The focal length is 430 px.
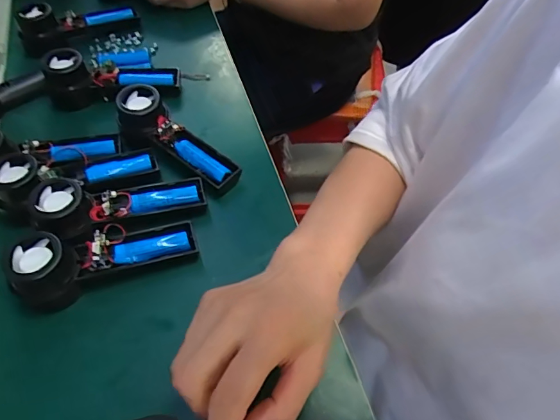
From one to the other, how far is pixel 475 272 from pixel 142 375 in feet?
0.858

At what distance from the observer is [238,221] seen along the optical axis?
436 mm

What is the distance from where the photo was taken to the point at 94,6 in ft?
2.372

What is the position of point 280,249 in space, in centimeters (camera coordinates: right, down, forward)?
(0.0, 3.1, 33.1)

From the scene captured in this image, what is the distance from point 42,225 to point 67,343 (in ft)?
0.347

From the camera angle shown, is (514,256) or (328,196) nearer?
(514,256)

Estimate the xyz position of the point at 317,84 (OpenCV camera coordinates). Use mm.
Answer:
(66, -224, 773)

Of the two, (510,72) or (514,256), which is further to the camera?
(510,72)

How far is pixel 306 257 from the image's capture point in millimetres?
316

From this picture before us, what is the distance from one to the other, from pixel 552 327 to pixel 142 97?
43.4 cm

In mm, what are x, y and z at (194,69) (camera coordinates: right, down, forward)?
(-116, -189, 579)

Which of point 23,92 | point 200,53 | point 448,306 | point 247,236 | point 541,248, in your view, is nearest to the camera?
point 541,248

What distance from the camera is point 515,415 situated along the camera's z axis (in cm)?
22.6

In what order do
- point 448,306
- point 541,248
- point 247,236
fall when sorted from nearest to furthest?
point 541,248 < point 448,306 < point 247,236

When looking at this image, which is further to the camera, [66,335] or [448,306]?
[66,335]

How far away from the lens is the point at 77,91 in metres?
0.525

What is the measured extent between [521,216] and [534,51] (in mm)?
100

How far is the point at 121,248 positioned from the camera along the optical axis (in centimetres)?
39.2

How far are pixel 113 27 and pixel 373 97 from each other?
0.523m

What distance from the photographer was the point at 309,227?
0.342m

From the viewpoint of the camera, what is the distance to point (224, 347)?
0.811 feet

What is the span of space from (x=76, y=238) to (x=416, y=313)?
0.302m

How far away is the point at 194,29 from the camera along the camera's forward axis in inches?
25.18
